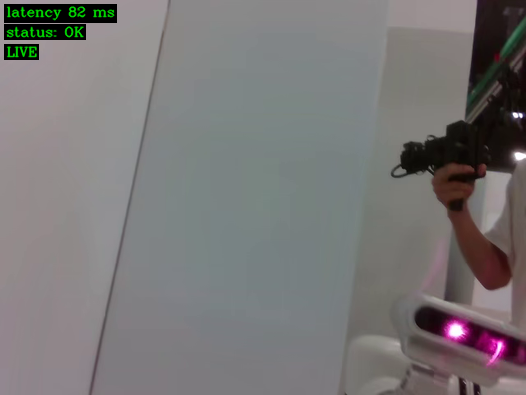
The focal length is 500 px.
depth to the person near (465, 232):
112.6 centimeters.
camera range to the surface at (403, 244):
179.4 centimeters.
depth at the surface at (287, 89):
82.9 centimeters.
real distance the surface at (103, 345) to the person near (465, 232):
79.6 centimeters.
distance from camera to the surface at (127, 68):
76.1 centimeters.
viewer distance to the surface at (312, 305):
76.9 centimeters.
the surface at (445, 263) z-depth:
176.1 centimeters.
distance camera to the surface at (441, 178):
107.1 centimeters.
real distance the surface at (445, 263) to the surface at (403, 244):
15.1 centimeters.
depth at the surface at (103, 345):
78.4 centimeters.
